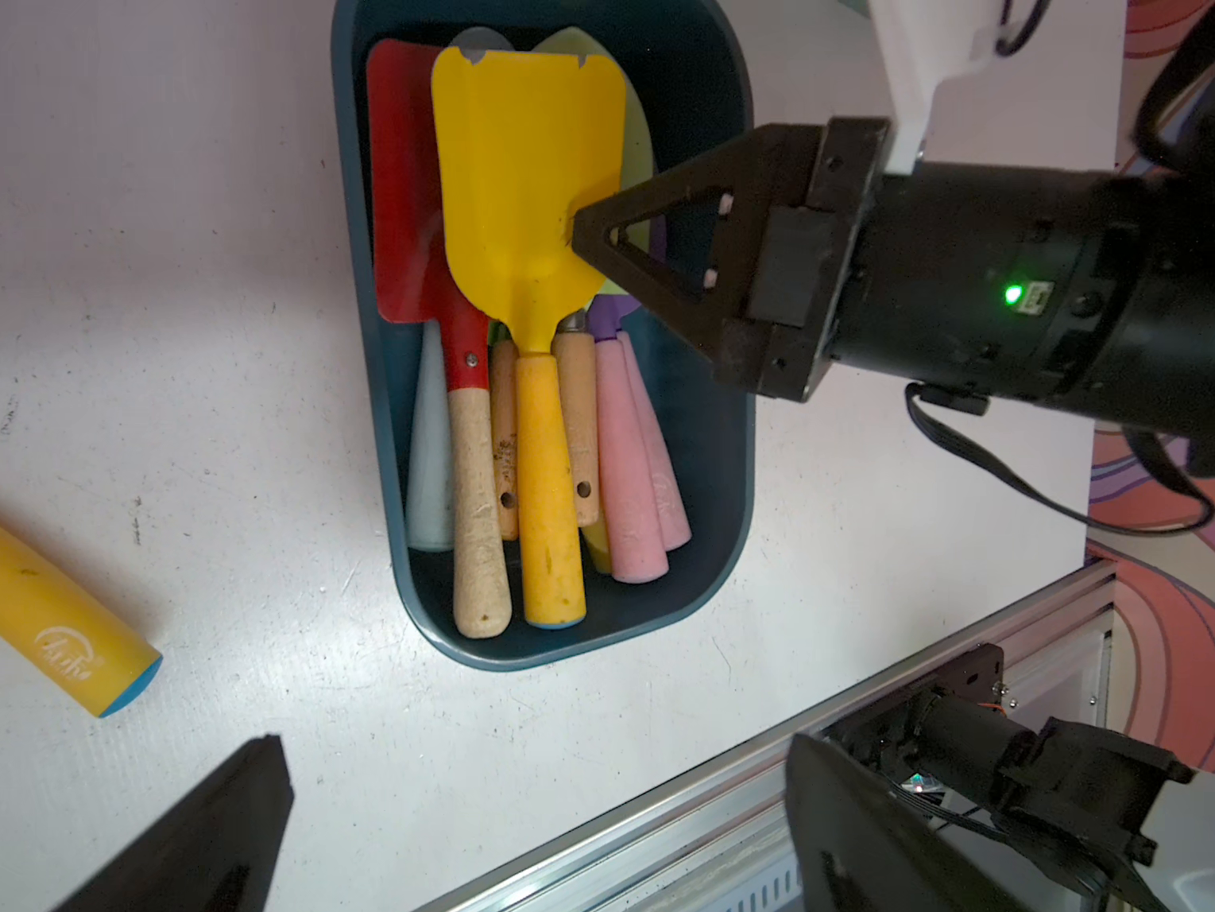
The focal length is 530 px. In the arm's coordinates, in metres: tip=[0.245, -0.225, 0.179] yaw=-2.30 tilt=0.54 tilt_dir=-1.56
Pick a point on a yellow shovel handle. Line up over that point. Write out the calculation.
Yellow shovel handle: pixel (13, 587)
Spot straight below the gripper: (416, 591)
Error right in the image ~ -0.124 m
Error up in the image ~ 0.004 m
Image right, in the arm's axes = (cos(yaw), sin(yaw)) = (cos(-2.30), sin(-2.30)) = (-0.666, -0.746)
Image up, in the arm's axes = (-sin(yaw), cos(yaw)) = (0.746, -0.666)
Move = error right * image right + error up * image up = -0.124 * (-0.666, -0.746) + 0.004 * (0.746, -0.666) = (0.086, 0.090) m
Target = tip + move = (0.245, -0.225) + (0.086, 0.090) = (0.331, -0.135) m
Distance to move = sqrt(0.086**2 + 0.090**2) = 0.124 m
Already lined up (within 0.02 m)? 0.124 >= 0.02, so no
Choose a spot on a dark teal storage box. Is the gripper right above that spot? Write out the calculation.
Dark teal storage box: pixel (669, 41)
Spot straight below the gripper: (416, 591)
Error right in the image ~ 0.115 m
Error up in the image ~ 0.202 m
Image right, in the arm's axes = (cos(yaw), sin(yaw)) = (cos(-2.30), sin(-2.30)) = (-0.666, -0.746)
Image up, in the arm's axes = (-sin(yaw), cos(yaw)) = (0.746, -0.666)
Move = error right * image right + error up * image up = 0.115 * (-0.666, -0.746) + 0.202 * (0.746, -0.666) = (0.074, -0.220) m
Target = tip + move = (0.245, -0.225) + (0.074, -0.220) = (0.319, -0.445) m
Distance to move = sqrt(0.074**2 + (-0.220)**2) = 0.232 m
Lined up (within 0.02 m)? 0.232 >= 0.02, so no
